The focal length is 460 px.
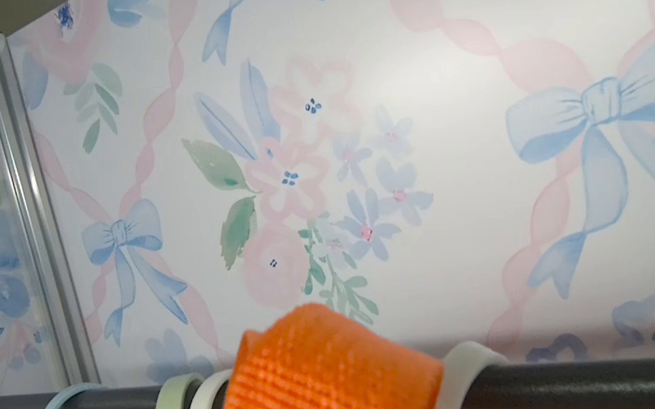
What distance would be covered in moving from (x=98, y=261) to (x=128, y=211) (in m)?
0.091

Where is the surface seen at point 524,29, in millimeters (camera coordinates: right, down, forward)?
(160, -133, 356)

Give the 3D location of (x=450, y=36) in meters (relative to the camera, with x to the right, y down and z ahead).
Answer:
(0.107, -0.136, 0.385)

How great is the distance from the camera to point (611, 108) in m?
0.335

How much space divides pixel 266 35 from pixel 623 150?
0.339 m

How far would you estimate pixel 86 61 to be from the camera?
0.580 meters

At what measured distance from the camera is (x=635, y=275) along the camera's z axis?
0.345 m

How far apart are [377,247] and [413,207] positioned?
0.174 ft

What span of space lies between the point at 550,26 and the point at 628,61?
6.2 cm

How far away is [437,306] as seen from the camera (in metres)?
0.425

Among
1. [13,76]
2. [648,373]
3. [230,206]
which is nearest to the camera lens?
[648,373]

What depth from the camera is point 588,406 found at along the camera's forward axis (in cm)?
15.2

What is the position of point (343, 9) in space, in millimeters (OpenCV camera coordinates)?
(15, -173, 425)

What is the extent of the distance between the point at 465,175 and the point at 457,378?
0.256 m

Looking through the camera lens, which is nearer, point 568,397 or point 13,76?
point 568,397

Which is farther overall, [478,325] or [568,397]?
[478,325]

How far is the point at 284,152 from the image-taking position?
477 millimetres

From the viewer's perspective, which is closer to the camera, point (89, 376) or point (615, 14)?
point (615, 14)

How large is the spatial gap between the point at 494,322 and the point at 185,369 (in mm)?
383

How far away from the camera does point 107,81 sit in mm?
569

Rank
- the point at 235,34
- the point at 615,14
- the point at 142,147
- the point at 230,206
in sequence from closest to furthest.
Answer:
the point at 615,14
the point at 235,34
the point at 230,206
the point at 142,147

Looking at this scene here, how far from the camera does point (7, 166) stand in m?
0.627

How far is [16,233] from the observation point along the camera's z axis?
633 mm
